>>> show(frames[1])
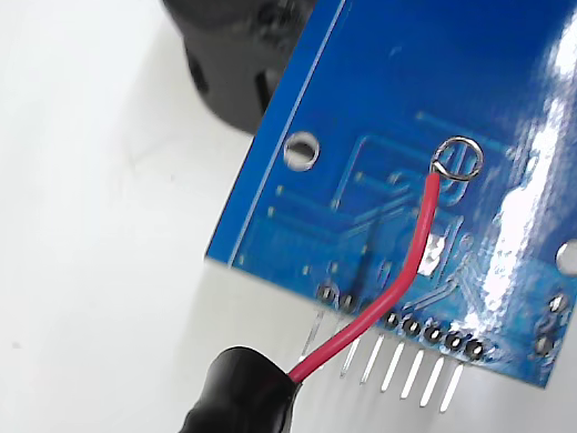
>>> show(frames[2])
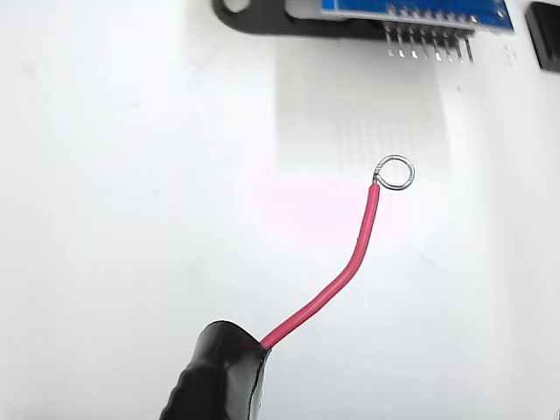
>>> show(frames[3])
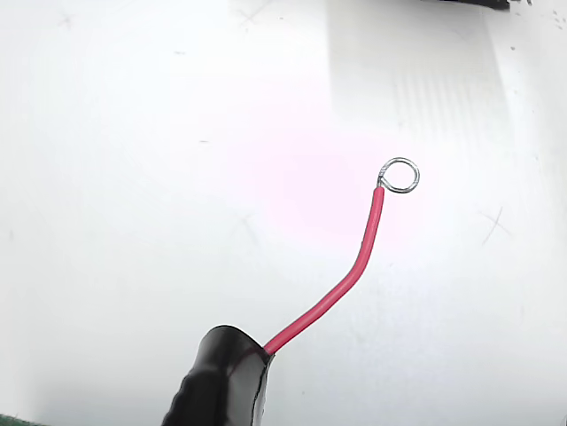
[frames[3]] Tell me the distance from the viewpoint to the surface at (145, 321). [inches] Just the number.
9.2

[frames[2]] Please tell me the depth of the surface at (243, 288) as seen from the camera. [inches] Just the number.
10.3

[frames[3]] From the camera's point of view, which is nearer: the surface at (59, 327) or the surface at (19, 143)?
surface at (59, 327)

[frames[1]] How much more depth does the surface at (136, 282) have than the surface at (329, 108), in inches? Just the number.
3.1

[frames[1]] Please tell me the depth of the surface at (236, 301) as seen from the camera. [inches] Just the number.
10.0

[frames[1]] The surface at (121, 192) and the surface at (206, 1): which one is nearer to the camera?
surface at (206, 1)

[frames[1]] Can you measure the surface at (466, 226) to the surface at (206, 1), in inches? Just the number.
3.5

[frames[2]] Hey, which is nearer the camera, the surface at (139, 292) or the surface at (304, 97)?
surface at (139, 292)

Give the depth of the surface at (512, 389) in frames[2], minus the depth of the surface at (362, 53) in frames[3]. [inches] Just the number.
-1.7

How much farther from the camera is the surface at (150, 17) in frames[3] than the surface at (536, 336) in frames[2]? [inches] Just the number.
1.8

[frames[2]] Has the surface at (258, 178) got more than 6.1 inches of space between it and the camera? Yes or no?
Yes

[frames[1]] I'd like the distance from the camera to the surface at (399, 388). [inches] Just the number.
9.6

